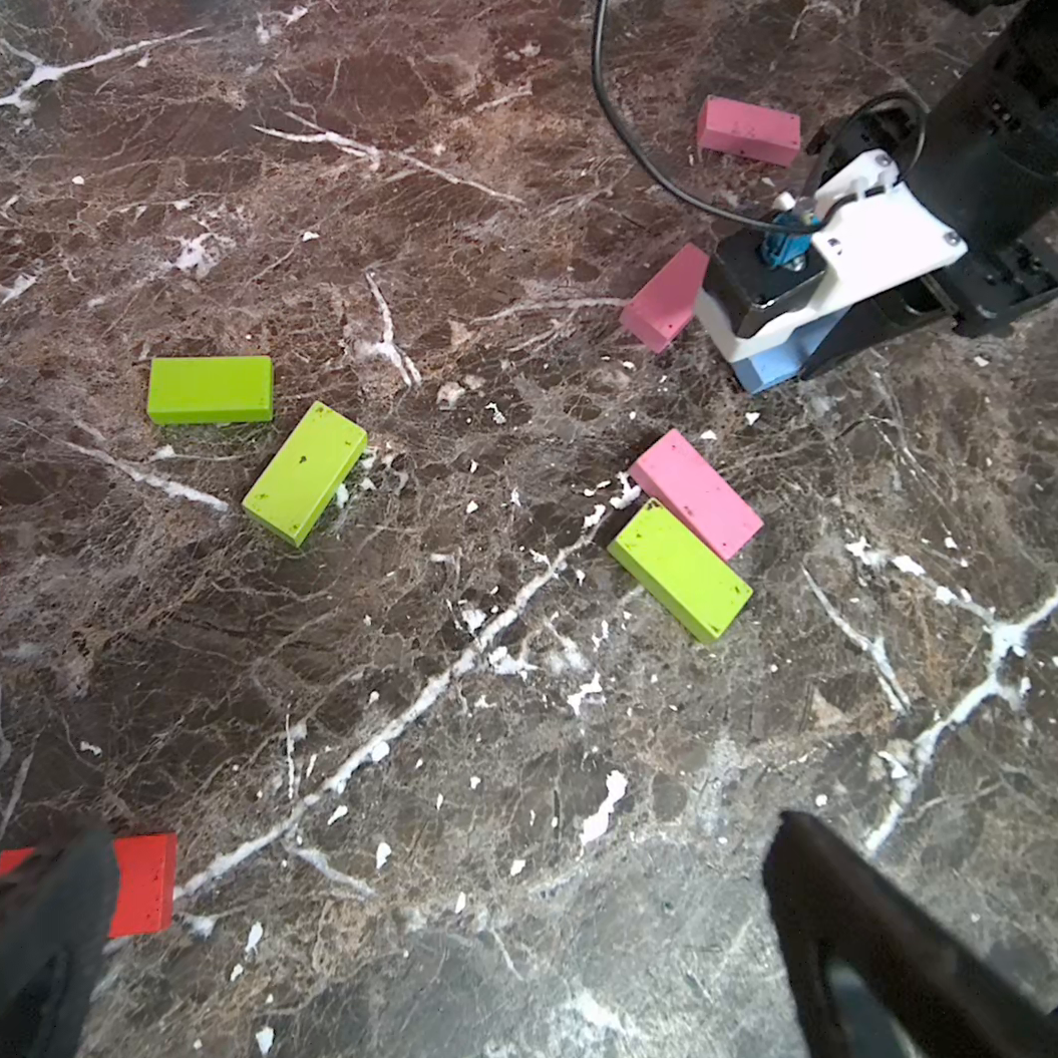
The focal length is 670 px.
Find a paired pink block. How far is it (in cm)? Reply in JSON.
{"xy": [671, 470], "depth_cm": 33.1}
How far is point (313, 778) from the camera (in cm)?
28.1
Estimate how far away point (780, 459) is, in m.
0.354
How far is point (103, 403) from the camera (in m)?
0.336
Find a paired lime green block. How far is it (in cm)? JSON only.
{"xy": [658, 550], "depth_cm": 31.4}
